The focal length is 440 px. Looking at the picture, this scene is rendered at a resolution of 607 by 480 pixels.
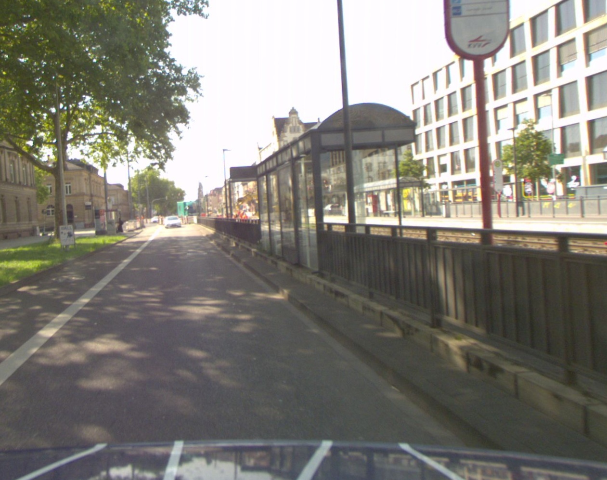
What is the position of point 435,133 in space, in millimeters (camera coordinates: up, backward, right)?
(14660, -66487, 16493)

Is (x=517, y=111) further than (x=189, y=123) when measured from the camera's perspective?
Yes

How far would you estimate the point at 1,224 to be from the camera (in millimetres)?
32462

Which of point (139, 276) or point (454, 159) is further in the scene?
point (454, 159)

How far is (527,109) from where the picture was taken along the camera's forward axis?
51.7 meters

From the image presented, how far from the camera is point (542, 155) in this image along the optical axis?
41.1m

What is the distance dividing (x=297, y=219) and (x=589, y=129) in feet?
145

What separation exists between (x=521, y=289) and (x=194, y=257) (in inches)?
541

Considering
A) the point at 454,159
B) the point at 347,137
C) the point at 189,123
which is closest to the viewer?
the point at 347,137

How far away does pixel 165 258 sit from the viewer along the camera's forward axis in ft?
51.2

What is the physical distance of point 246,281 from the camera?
33.9 ft

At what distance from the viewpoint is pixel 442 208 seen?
3277 cm

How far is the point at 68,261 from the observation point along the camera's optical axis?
13.9 metres

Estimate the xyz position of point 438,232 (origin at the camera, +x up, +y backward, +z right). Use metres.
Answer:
(0.39, -23.57, 5.89)

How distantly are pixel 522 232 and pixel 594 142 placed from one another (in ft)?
103

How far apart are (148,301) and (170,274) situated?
12.2ft

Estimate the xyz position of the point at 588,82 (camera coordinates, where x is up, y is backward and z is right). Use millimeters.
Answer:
(13608, -45305, 22922)

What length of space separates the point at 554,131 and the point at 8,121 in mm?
47534

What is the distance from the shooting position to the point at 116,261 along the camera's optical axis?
49.1ft

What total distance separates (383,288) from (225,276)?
6.22 m

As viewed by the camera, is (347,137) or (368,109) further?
(368,109)

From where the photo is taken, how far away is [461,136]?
61354 millimetres

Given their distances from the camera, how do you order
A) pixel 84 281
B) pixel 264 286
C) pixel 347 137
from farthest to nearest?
pixel 84 281
pixel 264 286
pixel 347 137
